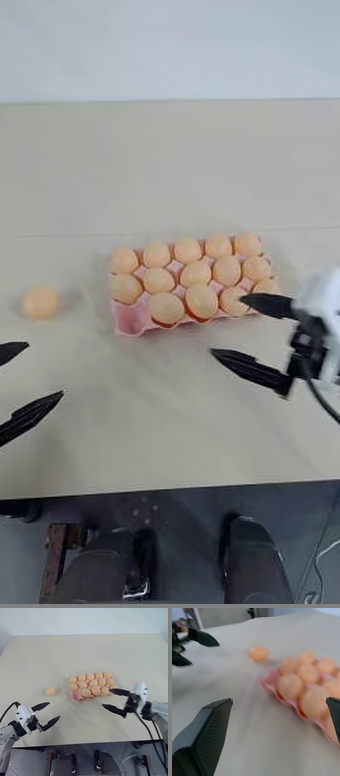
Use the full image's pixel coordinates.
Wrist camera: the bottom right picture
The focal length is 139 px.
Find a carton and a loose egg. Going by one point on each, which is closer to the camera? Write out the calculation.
Carton: at (268, 682), depth: about 24.7 cm
Loose egg: at (259, 653), depth: about 32.3 cm
Depths: 24.7 < 32.3
Closer: carton
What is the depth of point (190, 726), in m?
0.063
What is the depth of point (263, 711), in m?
0.224
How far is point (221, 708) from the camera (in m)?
0.081
